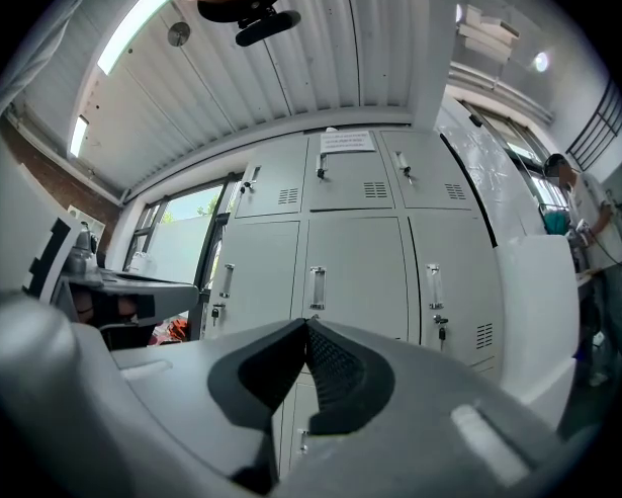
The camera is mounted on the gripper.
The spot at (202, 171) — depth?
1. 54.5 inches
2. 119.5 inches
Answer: 1
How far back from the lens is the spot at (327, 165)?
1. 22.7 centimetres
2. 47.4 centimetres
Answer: 2
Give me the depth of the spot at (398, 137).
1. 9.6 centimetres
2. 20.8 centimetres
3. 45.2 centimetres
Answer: 3
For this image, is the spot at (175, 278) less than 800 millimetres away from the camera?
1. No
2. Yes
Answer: 1
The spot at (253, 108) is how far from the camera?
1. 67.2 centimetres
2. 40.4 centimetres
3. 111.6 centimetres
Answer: 3
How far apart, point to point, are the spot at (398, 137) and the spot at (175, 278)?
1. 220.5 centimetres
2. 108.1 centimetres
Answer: 1
